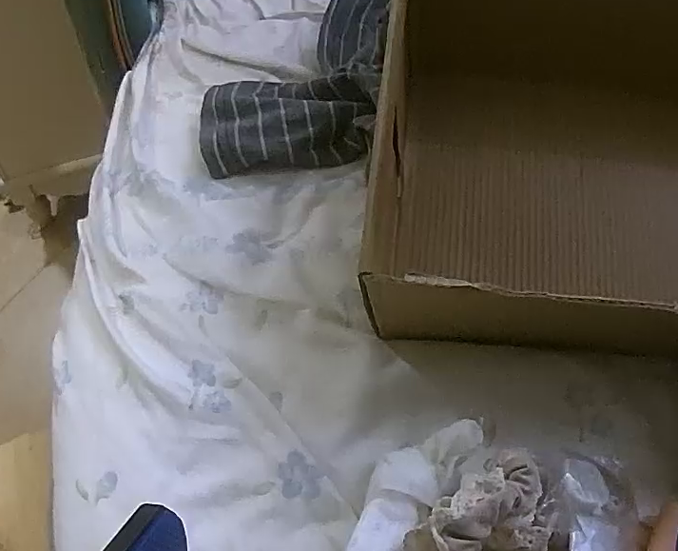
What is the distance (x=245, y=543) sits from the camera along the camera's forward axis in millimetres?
236

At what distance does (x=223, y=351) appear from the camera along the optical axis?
300 millimetres

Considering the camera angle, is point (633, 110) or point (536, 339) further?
point (633, 110)

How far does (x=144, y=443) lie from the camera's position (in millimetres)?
272

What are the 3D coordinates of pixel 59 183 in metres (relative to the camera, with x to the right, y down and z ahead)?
(-0.524, -0.179, 0.997)

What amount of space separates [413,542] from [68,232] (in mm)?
1047

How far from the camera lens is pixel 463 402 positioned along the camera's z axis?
26.9 cm

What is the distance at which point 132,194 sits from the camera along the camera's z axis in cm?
38.9

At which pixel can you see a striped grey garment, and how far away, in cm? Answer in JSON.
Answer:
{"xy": [296, 118], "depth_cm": 38.8}

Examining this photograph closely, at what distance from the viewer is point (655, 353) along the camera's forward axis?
0.875 ft

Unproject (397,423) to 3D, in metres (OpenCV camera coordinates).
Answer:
(0.026, 0.068, 0.265)

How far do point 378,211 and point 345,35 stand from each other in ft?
0.916

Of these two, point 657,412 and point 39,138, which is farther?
point 39,138

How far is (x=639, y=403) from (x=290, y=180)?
0.825 feet

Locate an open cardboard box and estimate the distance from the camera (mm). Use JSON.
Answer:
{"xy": [636, 312], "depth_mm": 203}

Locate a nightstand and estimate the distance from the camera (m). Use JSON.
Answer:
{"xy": [9, 60], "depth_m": 0.761}

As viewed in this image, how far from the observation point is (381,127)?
23.1cm

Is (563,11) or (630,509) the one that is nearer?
(630,509)

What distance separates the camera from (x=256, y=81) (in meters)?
0.434

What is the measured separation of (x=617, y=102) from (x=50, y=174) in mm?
957

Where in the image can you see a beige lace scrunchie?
(495, 544)
